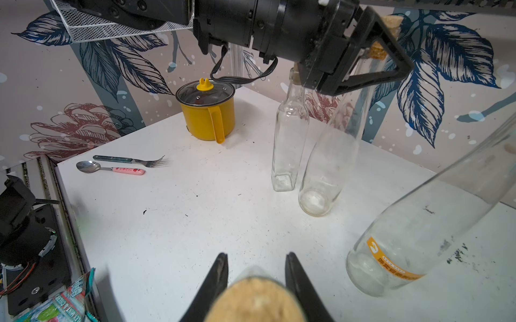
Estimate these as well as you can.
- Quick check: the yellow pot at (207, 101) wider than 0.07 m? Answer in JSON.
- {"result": true}
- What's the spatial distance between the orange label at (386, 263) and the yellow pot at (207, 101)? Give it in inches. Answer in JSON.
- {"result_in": 19.0}
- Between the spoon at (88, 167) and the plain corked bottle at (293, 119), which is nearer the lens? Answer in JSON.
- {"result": "plain corked bottle"}
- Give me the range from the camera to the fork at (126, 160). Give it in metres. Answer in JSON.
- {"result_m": 0.502}
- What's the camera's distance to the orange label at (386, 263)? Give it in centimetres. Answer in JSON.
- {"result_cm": 23.3}
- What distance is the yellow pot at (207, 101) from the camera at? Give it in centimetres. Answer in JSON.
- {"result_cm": 49.4}
